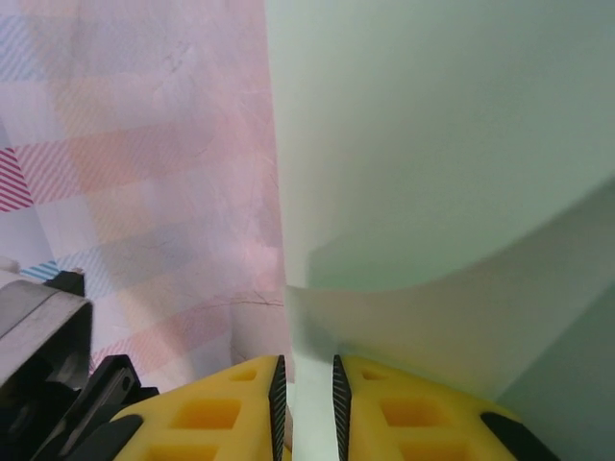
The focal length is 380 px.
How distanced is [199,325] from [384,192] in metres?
0.13

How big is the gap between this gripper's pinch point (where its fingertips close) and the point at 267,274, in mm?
35

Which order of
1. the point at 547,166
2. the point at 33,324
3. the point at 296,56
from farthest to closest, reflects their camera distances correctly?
the point at 33,324 > the point at 296,56 > the point at 547,166

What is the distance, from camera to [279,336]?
12.4 centimetres

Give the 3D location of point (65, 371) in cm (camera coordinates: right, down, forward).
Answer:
(-7.2, 4.2, 11.3)

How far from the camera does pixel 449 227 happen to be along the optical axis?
0.06 metres

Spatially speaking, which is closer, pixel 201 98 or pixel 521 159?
pixel 521 159

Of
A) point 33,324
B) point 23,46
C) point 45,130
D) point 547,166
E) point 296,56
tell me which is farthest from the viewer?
point 45,130

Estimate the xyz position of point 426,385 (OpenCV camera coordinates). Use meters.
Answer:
(0.024, 0.029, 0.072)

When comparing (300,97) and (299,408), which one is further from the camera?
(299,408)

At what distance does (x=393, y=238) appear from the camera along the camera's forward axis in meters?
0.07

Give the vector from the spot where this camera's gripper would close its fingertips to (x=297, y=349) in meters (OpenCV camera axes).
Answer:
(-0.003, -0.001, 0.016)

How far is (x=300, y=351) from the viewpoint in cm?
10.8

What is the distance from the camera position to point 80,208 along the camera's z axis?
29.5cm

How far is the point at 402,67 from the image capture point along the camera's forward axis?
0.06 meters

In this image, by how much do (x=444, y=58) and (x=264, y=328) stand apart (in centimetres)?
10.0

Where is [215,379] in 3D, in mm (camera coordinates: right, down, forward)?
(-18, 30, 76)

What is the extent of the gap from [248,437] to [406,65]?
0.06m

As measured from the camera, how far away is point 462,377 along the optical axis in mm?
69

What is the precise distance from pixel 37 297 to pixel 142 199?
0.08 m

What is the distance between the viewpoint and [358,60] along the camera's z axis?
66 millimetres

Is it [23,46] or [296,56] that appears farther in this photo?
[23,46]

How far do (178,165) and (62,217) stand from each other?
30.1cm

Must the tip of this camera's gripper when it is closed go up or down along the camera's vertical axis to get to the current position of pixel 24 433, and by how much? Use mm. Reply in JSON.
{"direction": "down", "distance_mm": 20}

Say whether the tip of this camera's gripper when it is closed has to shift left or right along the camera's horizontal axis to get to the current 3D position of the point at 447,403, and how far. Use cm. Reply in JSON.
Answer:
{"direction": "right", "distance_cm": 2.4}

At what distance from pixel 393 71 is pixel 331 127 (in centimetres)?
1.7

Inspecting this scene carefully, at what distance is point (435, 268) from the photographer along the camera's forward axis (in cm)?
6.7
